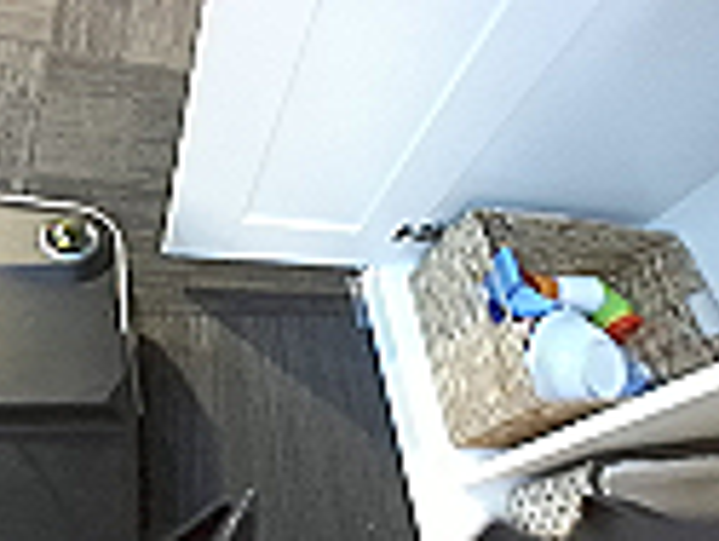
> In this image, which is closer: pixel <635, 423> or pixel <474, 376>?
Pixel <635, 423>, it seems.
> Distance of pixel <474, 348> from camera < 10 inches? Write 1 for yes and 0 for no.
0
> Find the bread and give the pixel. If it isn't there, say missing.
missing
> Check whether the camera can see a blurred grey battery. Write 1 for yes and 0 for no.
0
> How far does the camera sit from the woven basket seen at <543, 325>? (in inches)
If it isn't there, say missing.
Somewhere near 33 inches.
